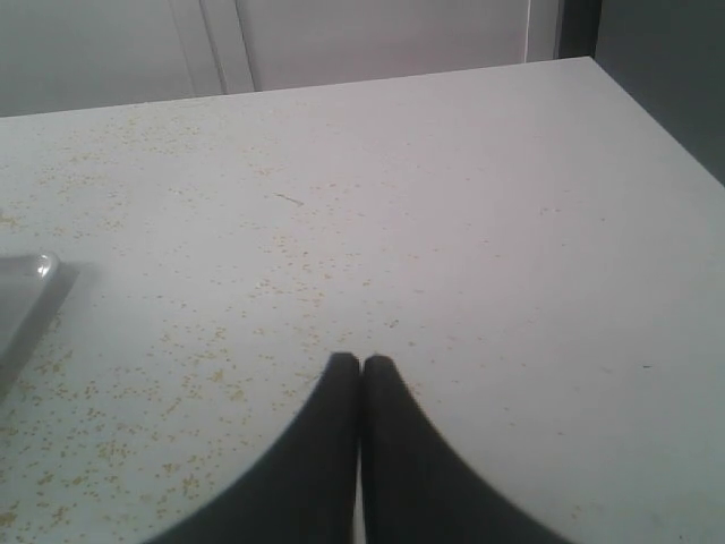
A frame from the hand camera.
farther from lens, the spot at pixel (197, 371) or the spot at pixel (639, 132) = The spot at pixel (639, 132)
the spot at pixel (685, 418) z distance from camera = 11 inches
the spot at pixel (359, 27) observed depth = 32 inches
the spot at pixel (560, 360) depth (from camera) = 12 inches
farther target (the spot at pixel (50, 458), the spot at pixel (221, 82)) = The spot at pixel (221, 82)
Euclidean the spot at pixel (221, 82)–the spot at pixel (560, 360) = 27 inches
